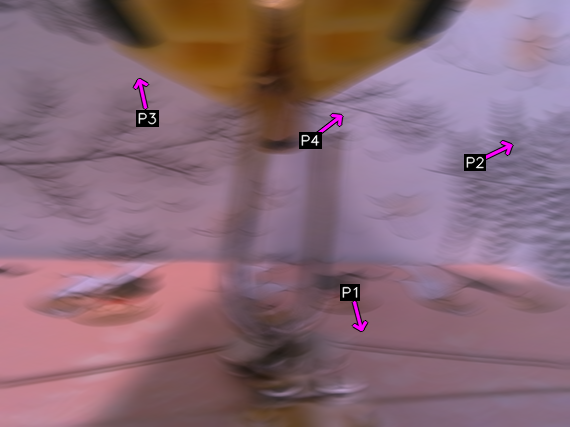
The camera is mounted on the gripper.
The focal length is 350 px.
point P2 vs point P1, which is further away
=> point P2
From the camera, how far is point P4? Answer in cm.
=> 12 centimeters
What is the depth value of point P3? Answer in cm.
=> 11 centimeters
